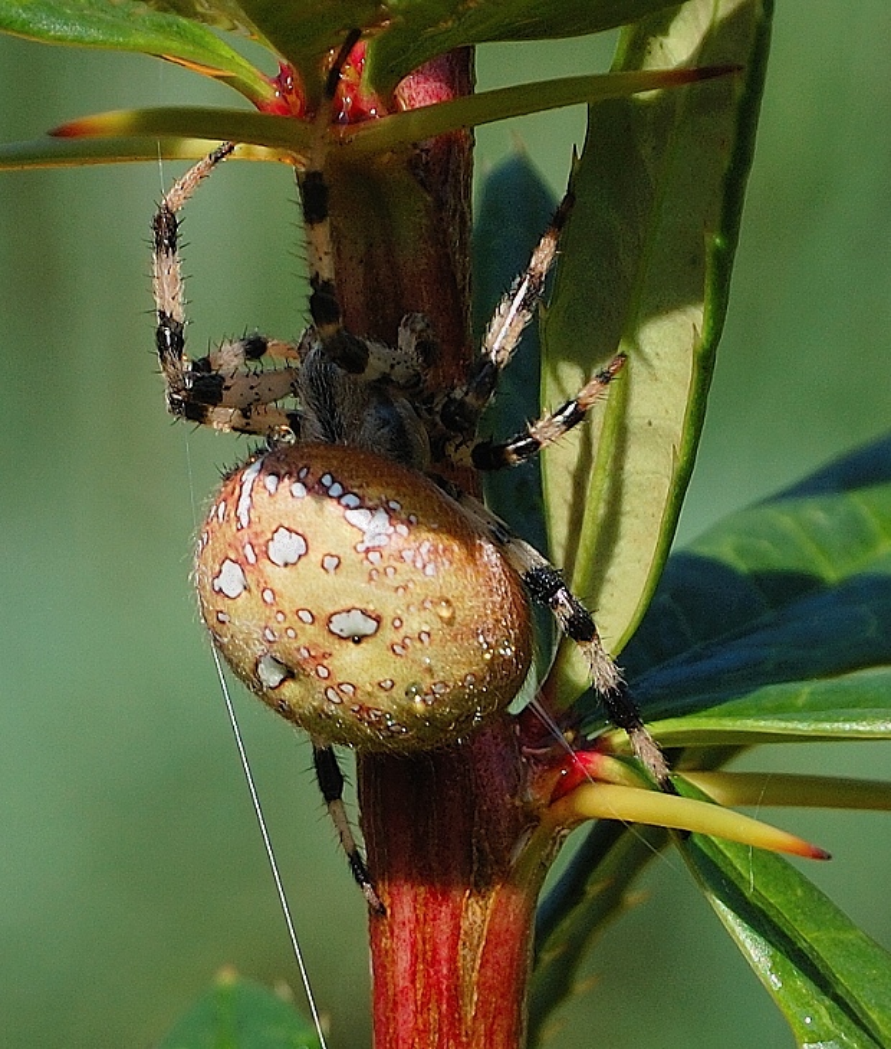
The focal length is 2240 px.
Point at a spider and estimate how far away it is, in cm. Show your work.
Location: (368, 515)
Opposite edges: (232, 148), (375, 910)
Size in the image = √((375 - 232)² + (910 - 148)²) = 775 px
True size ≈ 3.1 cm
Distance = focal length · true size / size in the image = 2240 · 3.1 / 775 = 9.0 cm
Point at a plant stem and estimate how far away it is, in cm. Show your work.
Location: (487, 776)
Opposite edges: (408, 79), (459, 1042)
Size in the image = √((459 - 408)² + (1042 - 79)²) = 964 px
True size ≈ 3.5 cm
Distance = focal length · true size / size in the image = 2240 · 3.5 / 964 = 8.1 cm
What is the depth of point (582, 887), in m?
0.099
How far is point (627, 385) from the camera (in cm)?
8.4
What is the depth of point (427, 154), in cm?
7.8
